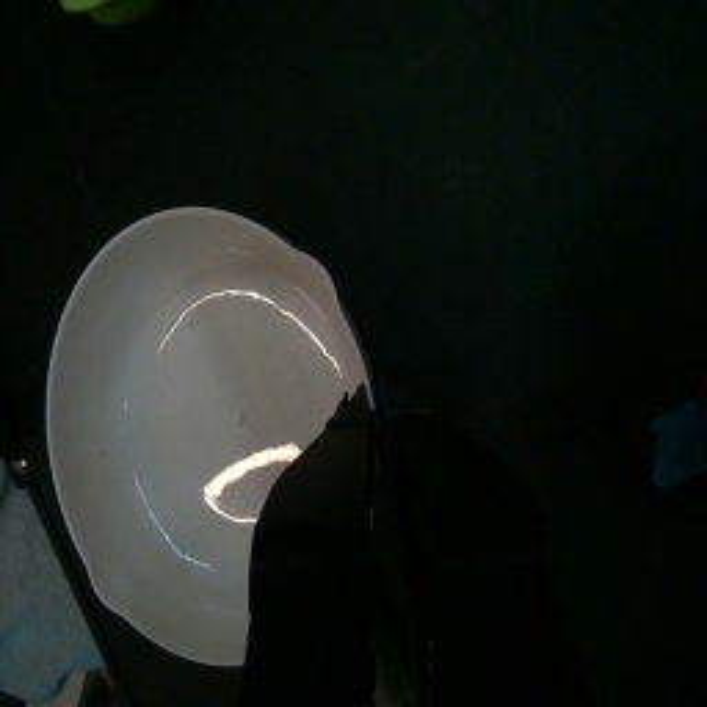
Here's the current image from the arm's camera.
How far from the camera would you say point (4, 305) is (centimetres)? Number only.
24.2

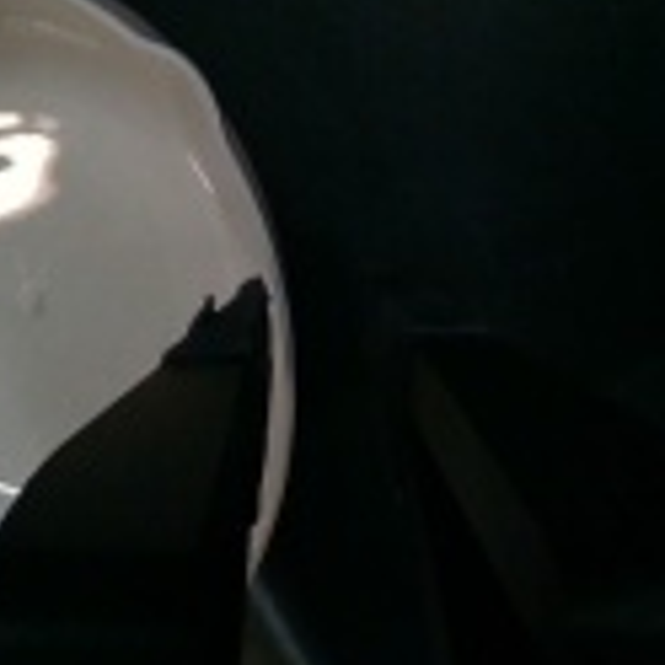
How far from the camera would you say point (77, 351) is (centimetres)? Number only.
17.1

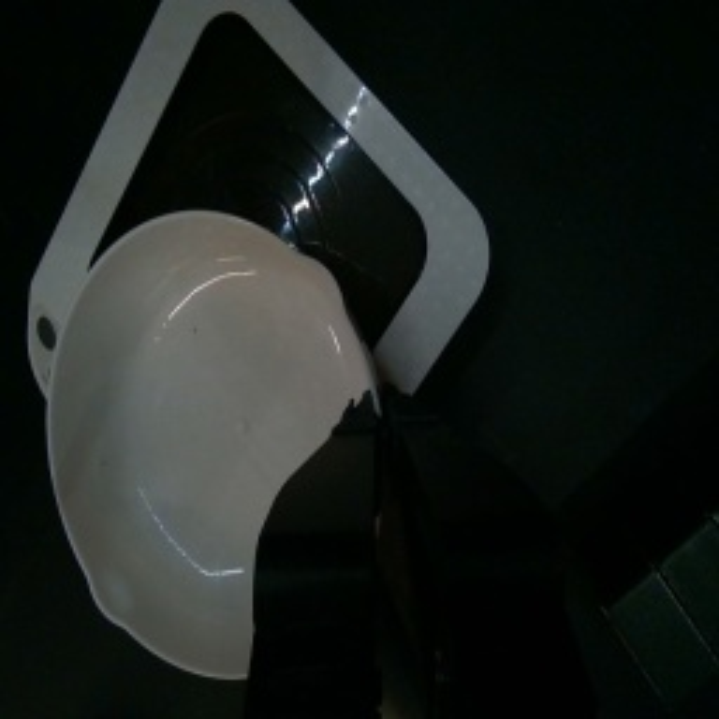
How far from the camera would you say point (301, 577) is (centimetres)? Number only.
7.1

